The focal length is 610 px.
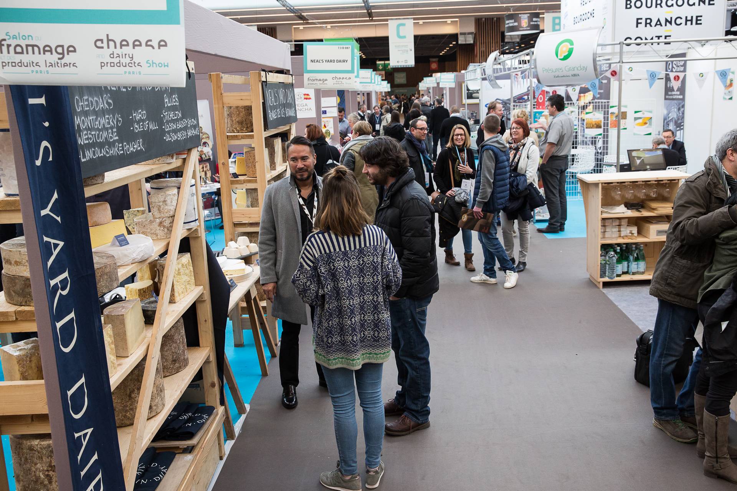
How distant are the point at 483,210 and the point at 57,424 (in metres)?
4.75

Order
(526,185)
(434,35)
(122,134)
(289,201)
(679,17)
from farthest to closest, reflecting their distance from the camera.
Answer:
(434,35) > (679,17) > (526,185) > (289,201) > (122,134)

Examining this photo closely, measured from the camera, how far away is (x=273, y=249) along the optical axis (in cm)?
375

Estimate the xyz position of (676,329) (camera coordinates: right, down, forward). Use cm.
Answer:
(167, 46, 332)

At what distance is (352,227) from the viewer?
8.85ft

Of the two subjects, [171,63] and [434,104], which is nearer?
[171,63]

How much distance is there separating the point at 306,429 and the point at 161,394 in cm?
118

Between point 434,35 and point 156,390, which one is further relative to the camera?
point 434,35

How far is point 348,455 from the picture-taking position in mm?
2994

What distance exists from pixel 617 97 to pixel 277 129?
23.4 feet

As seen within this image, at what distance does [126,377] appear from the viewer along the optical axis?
2.53m

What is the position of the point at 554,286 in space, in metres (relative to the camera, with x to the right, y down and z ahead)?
(1.87, 0.41, 6.18)

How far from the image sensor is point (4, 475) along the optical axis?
6.85 ft

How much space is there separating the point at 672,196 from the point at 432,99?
2101 centimetres

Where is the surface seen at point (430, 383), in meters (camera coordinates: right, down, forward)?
(0.38, 0.85, 3.78)

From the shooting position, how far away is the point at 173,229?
2.81 m

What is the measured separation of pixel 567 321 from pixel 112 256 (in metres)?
4.00

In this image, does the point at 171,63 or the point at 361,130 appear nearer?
the point at 171,63

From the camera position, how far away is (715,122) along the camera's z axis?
9633 millimetres

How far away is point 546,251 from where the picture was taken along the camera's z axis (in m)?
7.52

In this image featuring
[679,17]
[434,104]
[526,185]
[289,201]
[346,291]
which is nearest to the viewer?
[346,291]

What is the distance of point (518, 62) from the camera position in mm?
13500

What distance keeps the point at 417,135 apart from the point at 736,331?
4265 millimetres
